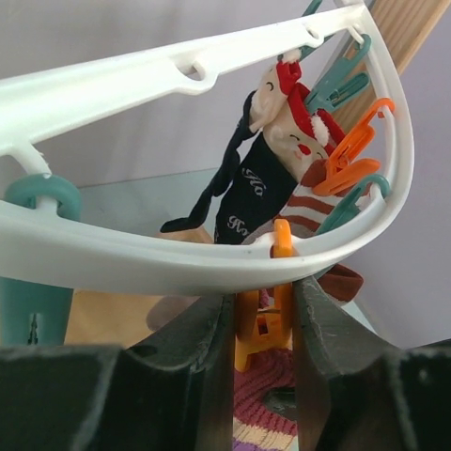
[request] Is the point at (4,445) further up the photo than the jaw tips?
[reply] no
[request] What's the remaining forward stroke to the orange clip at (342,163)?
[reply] 3.9 in
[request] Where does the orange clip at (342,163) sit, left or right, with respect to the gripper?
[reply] right
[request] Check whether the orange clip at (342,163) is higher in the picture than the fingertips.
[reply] yes
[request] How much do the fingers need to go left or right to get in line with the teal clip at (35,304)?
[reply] 2.4 in to the left
